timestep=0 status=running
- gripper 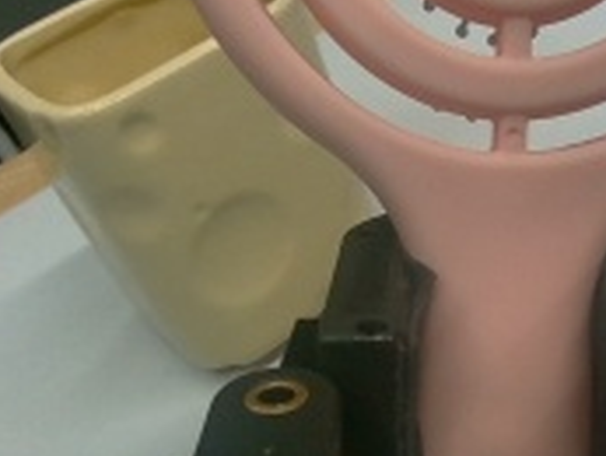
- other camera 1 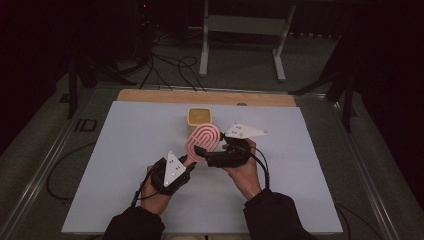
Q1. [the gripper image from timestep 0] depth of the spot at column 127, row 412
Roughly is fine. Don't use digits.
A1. Twenty-seven centimetres.

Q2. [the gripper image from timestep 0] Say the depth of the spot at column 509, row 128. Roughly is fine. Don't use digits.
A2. Eight centimetres.

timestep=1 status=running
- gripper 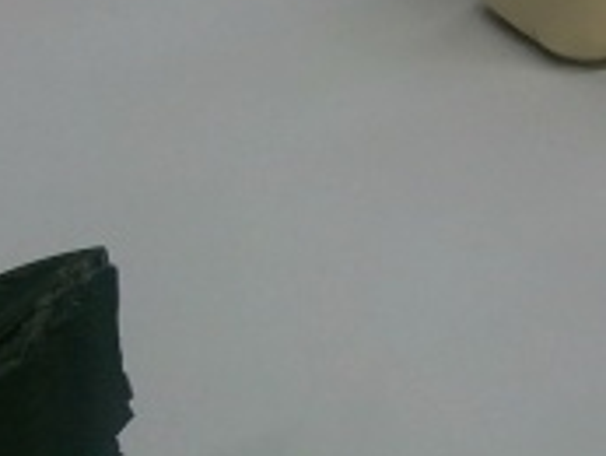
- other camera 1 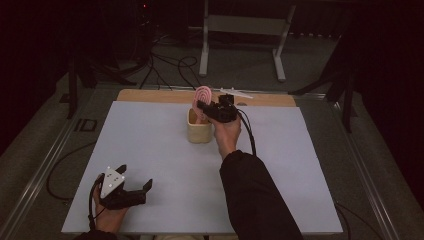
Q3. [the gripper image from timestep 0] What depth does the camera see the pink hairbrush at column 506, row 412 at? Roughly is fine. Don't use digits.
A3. Nine centimetres.

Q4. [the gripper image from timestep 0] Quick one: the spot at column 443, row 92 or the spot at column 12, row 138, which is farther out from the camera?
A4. The spot at column 12, row 138.

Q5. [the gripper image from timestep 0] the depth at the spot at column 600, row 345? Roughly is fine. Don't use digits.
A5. Eight centimetres.

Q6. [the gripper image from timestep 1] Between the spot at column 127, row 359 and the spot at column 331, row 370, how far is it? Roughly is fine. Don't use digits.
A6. Five centimetres.

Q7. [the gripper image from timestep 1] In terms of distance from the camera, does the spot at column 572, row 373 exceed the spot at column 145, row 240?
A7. Nope.

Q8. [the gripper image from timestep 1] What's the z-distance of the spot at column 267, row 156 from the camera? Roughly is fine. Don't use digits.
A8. Twenty-six centimetres.

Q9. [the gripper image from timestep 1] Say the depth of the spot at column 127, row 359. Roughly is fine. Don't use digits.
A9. Nineteen centimetres.

